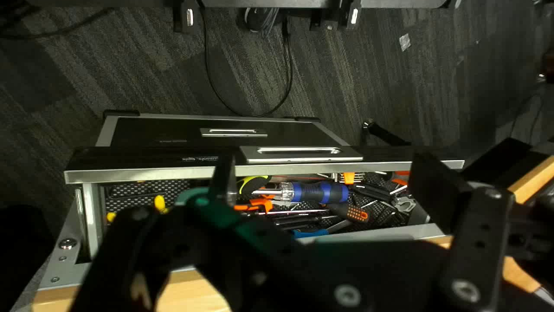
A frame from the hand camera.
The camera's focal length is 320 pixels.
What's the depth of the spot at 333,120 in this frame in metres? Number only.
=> 1.78
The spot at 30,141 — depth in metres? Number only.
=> 1.28
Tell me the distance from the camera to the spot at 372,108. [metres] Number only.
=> 1.85
